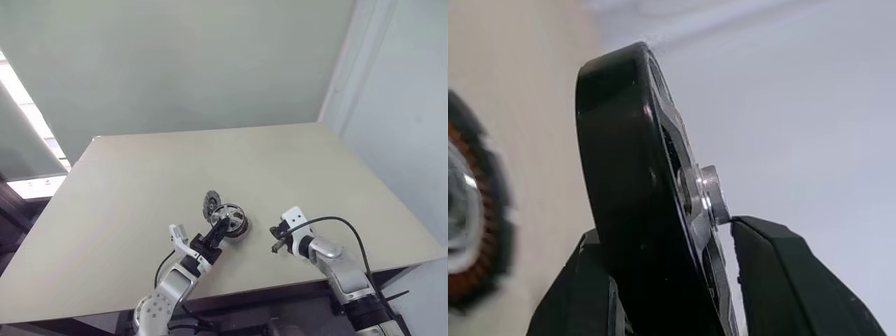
**Is point [462, 178] less than 23 centimetres away from where the picture was taken? Write 1 for yes and 0 for no.**
1

**If I drew a straight line from the spoked rotor at [657, 214] to point [797, 328], how long would it be? Reply in plain English.**
Estimated: 3.0 centimetres.

**What depth would a depth sensor at the camera report for the spoked rotor at [657, 214]? Reply in plain English.**
Roughly 7.6 centimetres.

**Give the depth of point [481, 229] relative to the camera. Reply in plain English.**
It's about 16.0 centimetres away.

**Estimate how far from the lens point [750, 276] is. Reply in plain English.**
It's 9.4 centimetres away.

